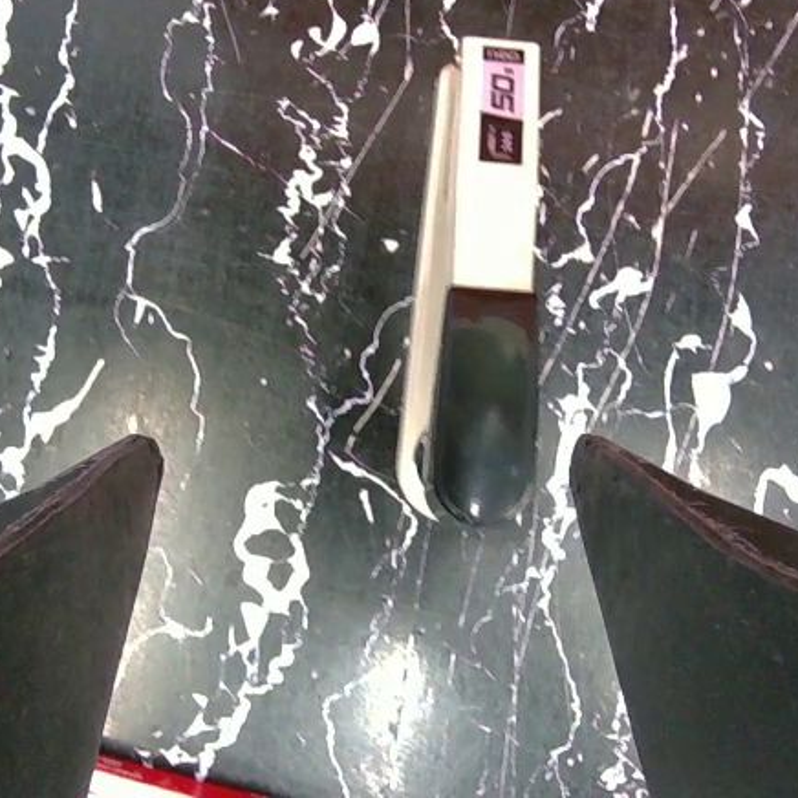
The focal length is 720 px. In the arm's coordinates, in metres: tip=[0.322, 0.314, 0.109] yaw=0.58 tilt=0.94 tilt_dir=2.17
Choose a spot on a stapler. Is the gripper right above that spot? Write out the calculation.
Stapler: pixel (471, 368)
Spot straight below the gripper: (378, 443)
Error right in the image ≈ 0.025 m
Error up in the image ≈ 0.022 m
Image right, in the arm's axes = (cos(yaw), sin(yaw)) = (cos(0.58), sin(0.58)) = (0.836, 0.548)
Image up, in the arm's axes = (-sin(yaw), cos(yaw)) = (-0.548, 0.836)
Move = error right × image right + error up × image up = 0.025 × (0.836, 0.548) + 0.022 × (-0.548, 0.836) = (0.009, 0.032) m
Target = tip + move = (0.322, 0.314) + (0.009, 0.032) = (0.331, 0.346) m
Distance to move = √(0.009² + 0.032²) = 0.033 m
Lined up (within 0.02 m)? 0.033 ≥ 0.02, so no
